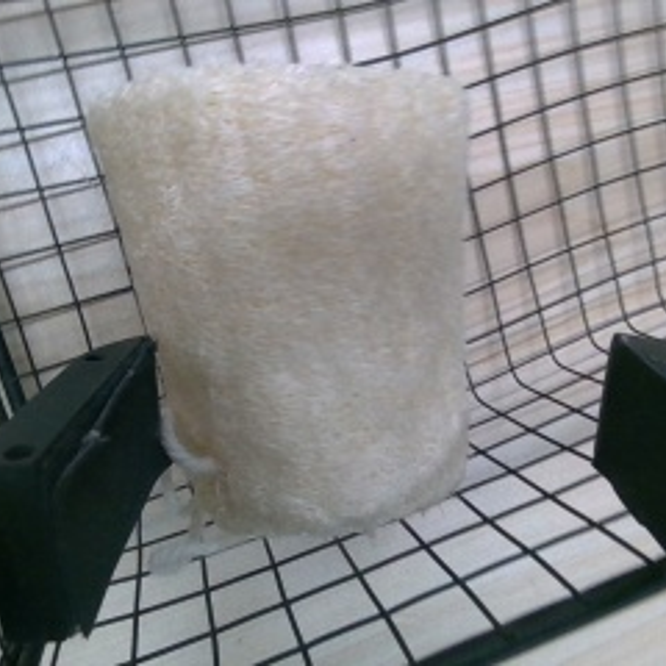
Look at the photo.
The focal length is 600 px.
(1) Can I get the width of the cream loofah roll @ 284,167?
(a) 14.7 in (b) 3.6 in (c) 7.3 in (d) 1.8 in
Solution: (d)
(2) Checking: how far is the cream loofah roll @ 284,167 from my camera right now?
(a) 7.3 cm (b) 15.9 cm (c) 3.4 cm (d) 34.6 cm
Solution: (a)
